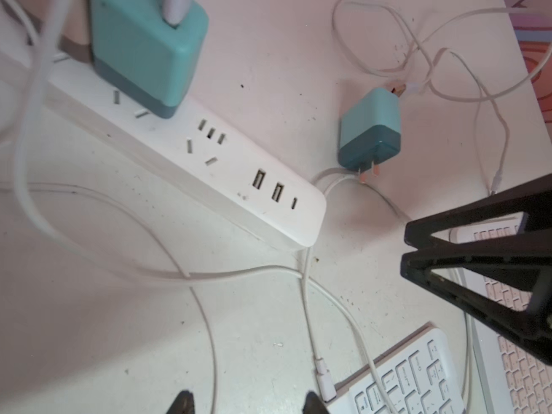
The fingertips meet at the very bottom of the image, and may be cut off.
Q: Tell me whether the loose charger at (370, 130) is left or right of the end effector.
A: Pretty sure it's right.
